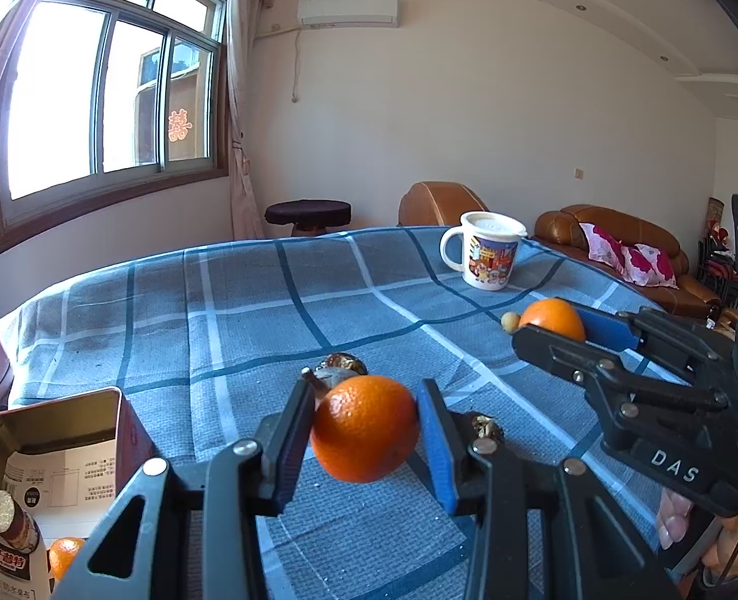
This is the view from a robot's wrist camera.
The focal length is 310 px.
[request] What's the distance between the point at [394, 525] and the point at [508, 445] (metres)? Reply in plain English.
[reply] Measured in 3D, the distance from the point at [394, 525] to the point at [508, 445] is 0.100 metres.
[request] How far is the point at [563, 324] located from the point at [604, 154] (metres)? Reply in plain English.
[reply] Taking depth into account, the point at [563, 324] and the point at [604, 154] are 3.208 metres apart.
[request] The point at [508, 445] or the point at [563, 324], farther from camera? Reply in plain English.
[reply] Given the point at [508, 445] and the point at [563, 324], the farther one from the lens is the point at [508, 445].
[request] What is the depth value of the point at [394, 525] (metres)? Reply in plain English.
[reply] As far as I can tell, the point at [394, 525] is 0.137 metres from the camera.
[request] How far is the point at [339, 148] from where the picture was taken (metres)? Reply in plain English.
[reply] The estimated depth of the point at [339, 148] from the camera is 2.254 metres.
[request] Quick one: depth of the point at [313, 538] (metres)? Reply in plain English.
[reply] The point at [313, 538] has a depth from the camera of 0.126 metres.
